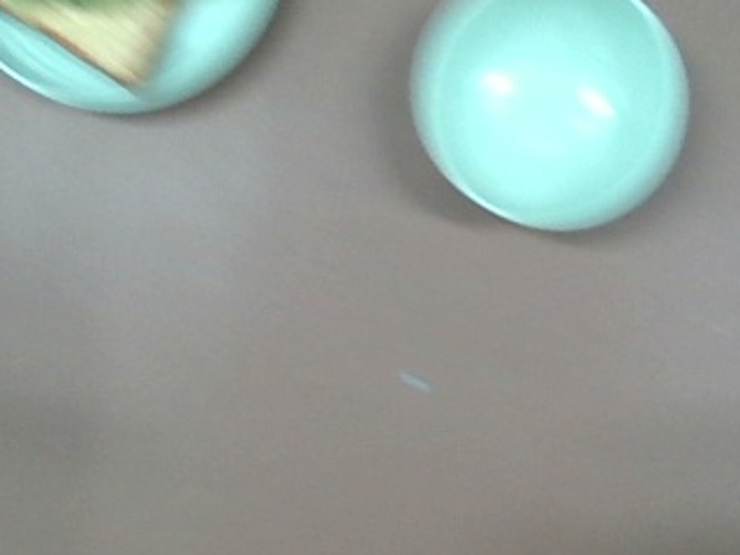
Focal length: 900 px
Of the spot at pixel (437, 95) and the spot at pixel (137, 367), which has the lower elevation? The spot at pixel (137, 367) is lower.
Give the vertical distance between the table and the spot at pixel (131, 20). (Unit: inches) Its height is 1 in.
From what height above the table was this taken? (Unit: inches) It's 21 in up.
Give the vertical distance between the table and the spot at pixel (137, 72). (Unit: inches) Its height is 1 in.
